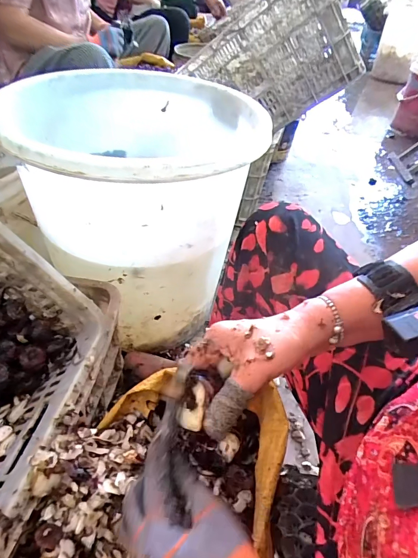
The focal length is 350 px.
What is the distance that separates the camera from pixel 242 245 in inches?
19.13

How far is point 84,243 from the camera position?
567mm

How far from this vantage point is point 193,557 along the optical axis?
9.11 inches

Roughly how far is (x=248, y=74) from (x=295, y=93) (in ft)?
0.496

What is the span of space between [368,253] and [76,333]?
42.72 inches

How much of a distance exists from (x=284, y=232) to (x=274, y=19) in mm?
826

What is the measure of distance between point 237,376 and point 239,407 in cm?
2.4

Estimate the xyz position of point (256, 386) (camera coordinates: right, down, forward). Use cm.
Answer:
(3.7, 8.5, 27.8)

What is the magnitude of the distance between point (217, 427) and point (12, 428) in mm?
335

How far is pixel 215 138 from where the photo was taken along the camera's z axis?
0.784 meters

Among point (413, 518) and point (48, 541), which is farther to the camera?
point (48, 541)

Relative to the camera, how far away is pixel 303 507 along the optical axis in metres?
0.380

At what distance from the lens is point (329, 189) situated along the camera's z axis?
5.211 feet

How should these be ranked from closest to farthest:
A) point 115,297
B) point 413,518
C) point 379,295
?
1. point 413,518
2. point 379,295
3. point 115,297

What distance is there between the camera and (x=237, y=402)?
27.4 cm

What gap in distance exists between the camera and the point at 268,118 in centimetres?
65.3

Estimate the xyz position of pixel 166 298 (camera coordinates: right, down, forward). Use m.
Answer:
(-0.083, 0.039, 0.684)

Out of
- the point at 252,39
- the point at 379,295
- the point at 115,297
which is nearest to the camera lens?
the point at 379,295

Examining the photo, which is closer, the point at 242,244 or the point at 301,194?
the point at 242,244

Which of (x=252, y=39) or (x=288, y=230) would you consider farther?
(x=252, y=39)

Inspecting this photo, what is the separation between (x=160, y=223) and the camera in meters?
0.543

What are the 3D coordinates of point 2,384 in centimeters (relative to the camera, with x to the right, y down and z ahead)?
(-27.7, 14.2, 46.1)

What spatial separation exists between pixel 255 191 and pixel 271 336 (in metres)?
0.970
